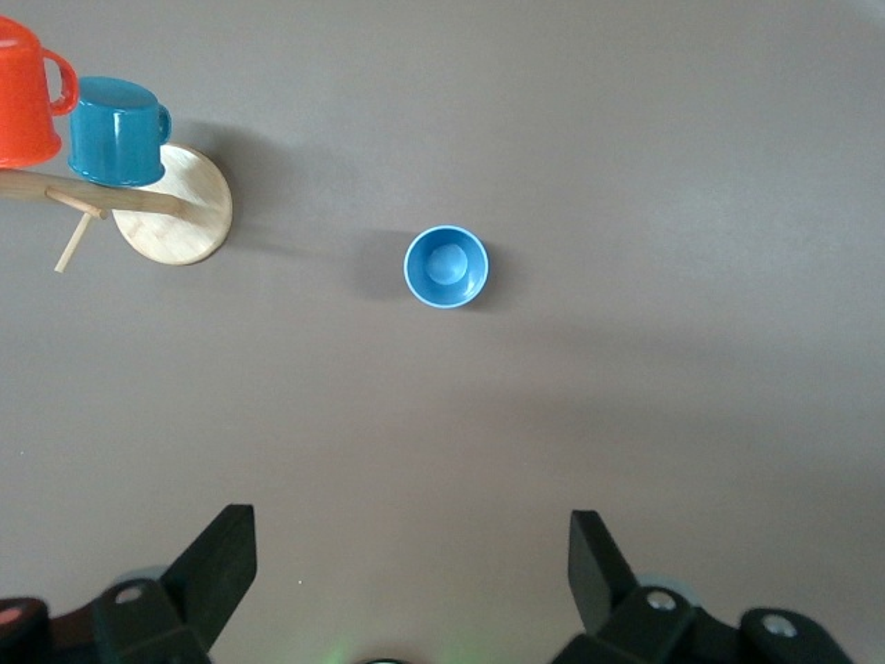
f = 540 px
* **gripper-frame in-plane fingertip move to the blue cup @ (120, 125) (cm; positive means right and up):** -25.8, 21.2
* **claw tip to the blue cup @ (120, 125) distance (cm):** 44.3
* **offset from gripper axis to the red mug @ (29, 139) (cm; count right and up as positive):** -25.4, 17.2
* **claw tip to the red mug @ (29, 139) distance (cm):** 36.0
